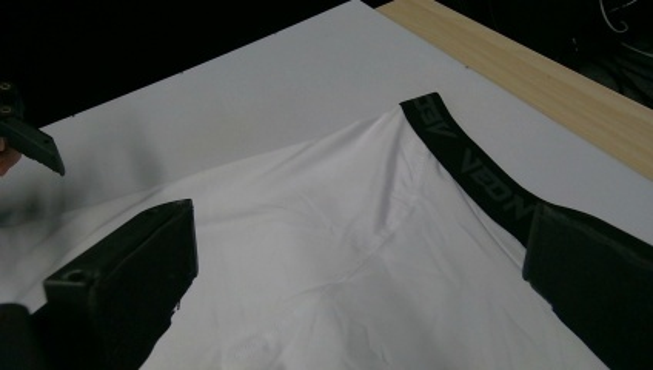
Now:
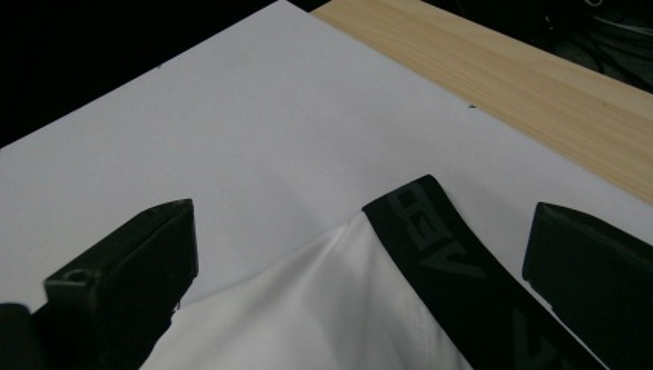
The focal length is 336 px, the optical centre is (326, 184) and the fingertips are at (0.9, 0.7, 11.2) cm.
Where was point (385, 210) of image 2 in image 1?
[410, 105]
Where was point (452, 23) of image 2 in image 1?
[466, 24]
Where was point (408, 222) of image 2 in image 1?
[422, 111]
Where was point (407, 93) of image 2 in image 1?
[429, 57]
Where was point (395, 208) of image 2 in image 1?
[415, 104]
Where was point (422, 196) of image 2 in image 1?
[431, 102]
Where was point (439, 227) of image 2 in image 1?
[438, 115]
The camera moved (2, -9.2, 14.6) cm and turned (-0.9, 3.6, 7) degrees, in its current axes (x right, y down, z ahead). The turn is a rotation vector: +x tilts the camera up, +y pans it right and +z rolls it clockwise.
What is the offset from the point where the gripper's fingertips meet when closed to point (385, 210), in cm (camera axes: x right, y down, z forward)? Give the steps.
Match in image 1: (410, 105)
Lens distortion: small
Without the rotation = (410, 105) rotated by (0.9, -3.6, -7) degrees = (378, 92)
Shift in y = 92 − 210 = -118 px
Pixels from centre = 92 − 184 = -92 px
Depth = (focal length × move down − pixels from centre × move ahead) ÷ shift = (336 × (-9.2) − (-92) × 14.6) ÷ (-118) = (-3091.2 − (-1343.2)) ÷ (-118) = -1748 ÷ (-118) = 14.8 cm
Right of the camera = (x − centre x) × depth ÷ focal length = (385 − 326) × 14.8 ÷ 336 = 2.6 cm
Down from the camera = (y − centre y) × depth ÷ focal length = (210 − 184) × 14.8 ÷ 336 = 1.1 cm
From the fingertips = (right, down, depth) − fingertips = (2.6, 1.1, 14.8) − (0.9, 0.7, 11.2) = (1.7, 0.4, 3.6) cm
Between the fingers? no
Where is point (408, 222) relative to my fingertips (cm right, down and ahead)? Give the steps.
Match in image 1: (422, 111)
Lens distortion: small
Without the rotation = (422, 111) rotated by (0.9, -3.6, -7) degrees = (390, 97)
Shift in y = 97 − 222 = -125 px
Pixels from centre = 97 − 184 = -87 px
Depth = (focal length × move down − pixels from centre × move ahead) ÷ shift = (336 × (-9.2) − (-87) × 14.6) ÷ (-125) = (-3091.2 − (-1270.2)) ÷ (-125) = -1821 ÷ (-125) = 14.6 cm
Right of the camera = (x − centre x) × depth ÷ focal length = (408 − 326) × 14.6 ÷ 336 = 3.6 cm
Down from the camera = (y − centre y) × depth ÷ focal length = (222 − 184) × 14.6 ÷ 336 = 1.7 cm
From the fingertips = (right, down, depth) − fingertips = (3.6, 1.7, 14.6) − (0.9, 0.7, 11.2) = (2.7, 1.0, 3.4) cm
Between the fingers? no
